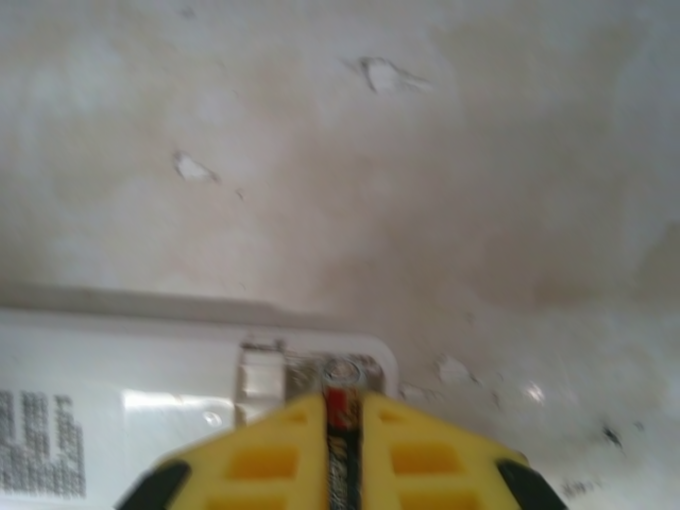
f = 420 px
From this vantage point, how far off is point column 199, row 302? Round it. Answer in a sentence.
The z-distance from the camera to point column 199, row 302 is 11 centimetres.
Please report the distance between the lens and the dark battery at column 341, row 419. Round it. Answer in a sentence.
The dark battery at column 341, row 419 is at a depth of 9 centimetres.
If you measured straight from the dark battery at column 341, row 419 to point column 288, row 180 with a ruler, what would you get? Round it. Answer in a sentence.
As the crow flies, the dark battery at column 341, row 419 to point column 288, row 180 is 6 centimetres.
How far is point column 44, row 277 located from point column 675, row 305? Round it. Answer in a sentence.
The estimated distance from point column 675, row 305 to point column 44, row 277 is 16 centimetres.
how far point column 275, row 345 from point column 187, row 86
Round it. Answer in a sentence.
Taking depth into account, point column 275, row 345 and point column 187, row 86 are 7 centimetres apart.
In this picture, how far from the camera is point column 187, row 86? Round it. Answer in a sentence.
In this image, the depth of point column 187, row 86 is roughly 10 centimetres.
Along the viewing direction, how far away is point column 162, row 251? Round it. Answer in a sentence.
The camera sees point column 162, row 251 at a depth of 11 centimetres.
